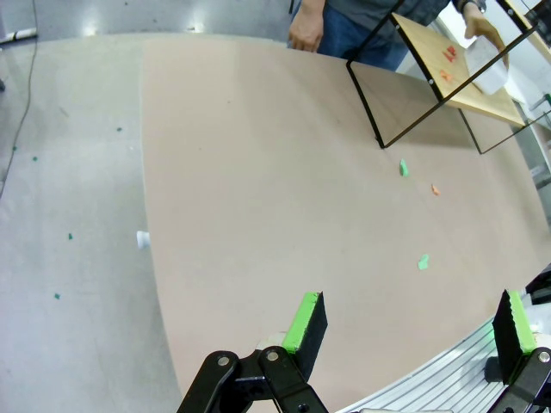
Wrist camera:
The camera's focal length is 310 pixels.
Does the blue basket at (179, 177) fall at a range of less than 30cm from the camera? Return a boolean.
No blue basket in this image.
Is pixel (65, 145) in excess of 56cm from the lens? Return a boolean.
True
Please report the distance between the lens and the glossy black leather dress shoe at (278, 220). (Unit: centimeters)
Not found.
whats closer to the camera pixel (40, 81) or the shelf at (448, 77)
The shelf at (448, 77).
